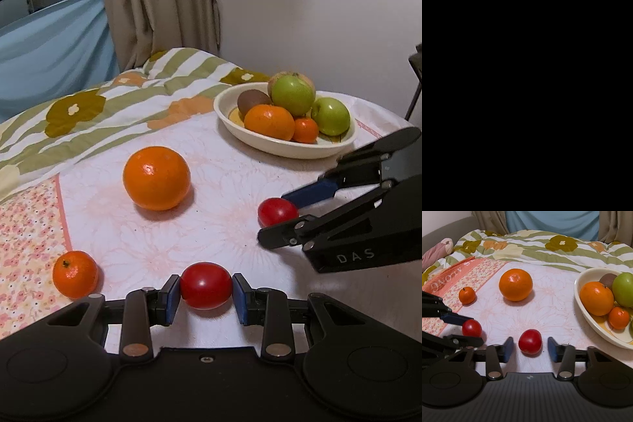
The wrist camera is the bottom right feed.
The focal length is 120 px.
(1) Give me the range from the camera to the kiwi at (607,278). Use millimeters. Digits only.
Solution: 191
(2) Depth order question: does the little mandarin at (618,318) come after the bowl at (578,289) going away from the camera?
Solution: No.
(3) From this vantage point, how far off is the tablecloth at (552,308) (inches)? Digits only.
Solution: 8
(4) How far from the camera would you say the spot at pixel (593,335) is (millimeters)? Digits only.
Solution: 166
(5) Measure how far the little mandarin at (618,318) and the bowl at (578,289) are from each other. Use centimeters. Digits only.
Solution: 9
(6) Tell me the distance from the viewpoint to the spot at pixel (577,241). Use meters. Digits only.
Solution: 0.73
